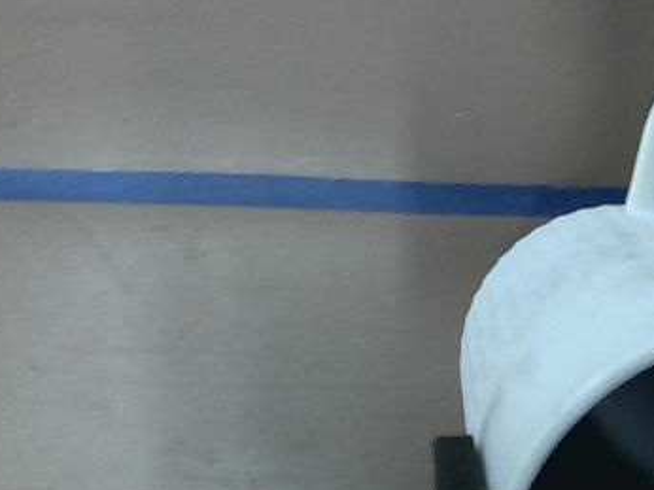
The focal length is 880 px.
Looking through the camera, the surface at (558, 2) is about 25.7 cm away.
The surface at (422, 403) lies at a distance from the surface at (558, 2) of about 13.2 cm.
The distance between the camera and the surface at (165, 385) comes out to 28.7 cm.
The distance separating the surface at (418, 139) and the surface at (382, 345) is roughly 6.6 cm.
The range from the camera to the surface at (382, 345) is 27.8 cm.
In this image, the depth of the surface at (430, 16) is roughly 26.2 cm.
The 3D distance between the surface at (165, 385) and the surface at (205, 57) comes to 10.4 cm.
